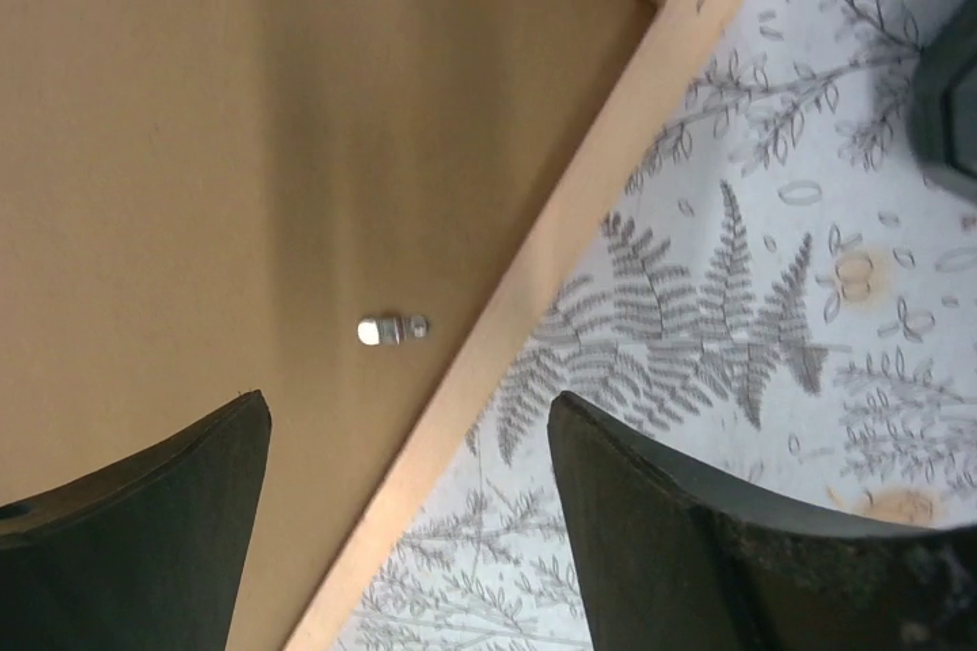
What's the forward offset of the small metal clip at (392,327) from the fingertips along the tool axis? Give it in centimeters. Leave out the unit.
4.5
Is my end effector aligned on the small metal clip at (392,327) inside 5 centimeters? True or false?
true
